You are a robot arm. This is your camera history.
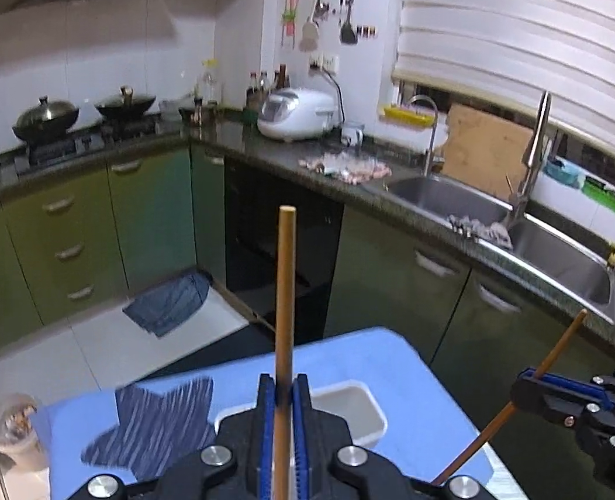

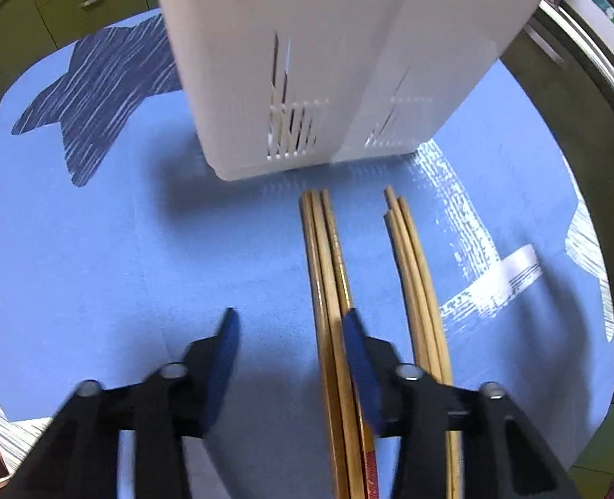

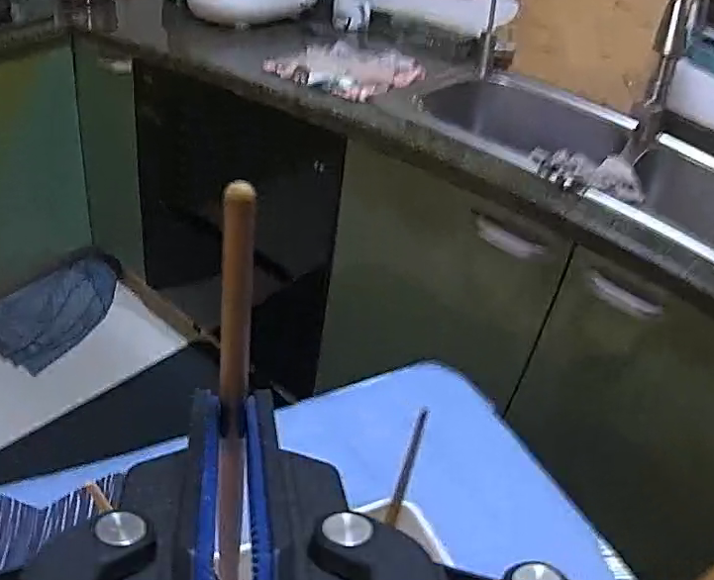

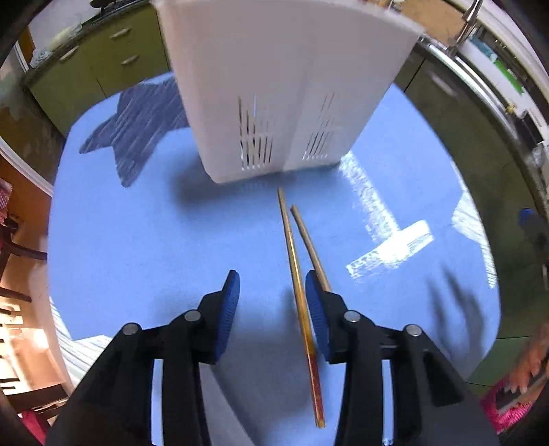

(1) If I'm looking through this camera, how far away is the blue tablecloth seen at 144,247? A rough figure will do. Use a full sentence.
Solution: In camera coordinates, the blue tablecloth seen at 144,247 has a depth of 16 centimeters.
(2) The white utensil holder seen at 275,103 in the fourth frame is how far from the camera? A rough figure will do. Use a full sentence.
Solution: Relative to the camera, the white utensil holder seen at 275,103 in the fourth frame sits at a depth of 11 centimeters.
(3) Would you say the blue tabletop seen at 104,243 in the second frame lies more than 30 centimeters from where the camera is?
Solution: no
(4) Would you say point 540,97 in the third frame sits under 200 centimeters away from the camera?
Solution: yes
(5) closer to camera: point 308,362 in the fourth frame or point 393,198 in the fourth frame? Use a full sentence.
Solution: Between point 393,198 in the fourth frame and point 308,362 in the fourth frame, the nearer to the camera turns out to be point 308,362 in the fourth frame.
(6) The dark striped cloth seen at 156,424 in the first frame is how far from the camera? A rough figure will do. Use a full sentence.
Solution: The distance from the camera to the dark striped cloth seen at 156,424 in the first frame is 41 centimeters.
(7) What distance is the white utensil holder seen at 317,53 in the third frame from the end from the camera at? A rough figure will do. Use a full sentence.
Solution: From the look of it, the white utensil holder seen at 317,53 in the third frame from the end is 8 centimeters from the camera.
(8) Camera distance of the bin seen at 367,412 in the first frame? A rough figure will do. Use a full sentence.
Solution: The bin seen at 367,412 in the first frame sits 31 centimeters from the camera.
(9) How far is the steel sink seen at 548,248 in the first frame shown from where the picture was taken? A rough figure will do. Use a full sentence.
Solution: The distance between the lens and the steel sink seen at 548,248 in the first frame shown is 88 centimeters.
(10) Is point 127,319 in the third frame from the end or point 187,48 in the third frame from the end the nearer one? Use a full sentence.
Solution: Weighing point 127,319 in the third frame from the end against point 187,48 in the third frame from the end for camera distance, the nearer is point 187,48 in the third frame from the end.
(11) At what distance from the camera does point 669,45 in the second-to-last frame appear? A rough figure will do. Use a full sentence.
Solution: The range from the camera to point 669,45 in the second-to-last frame is 76 centimeters.
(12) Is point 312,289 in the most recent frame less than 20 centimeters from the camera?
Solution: yes
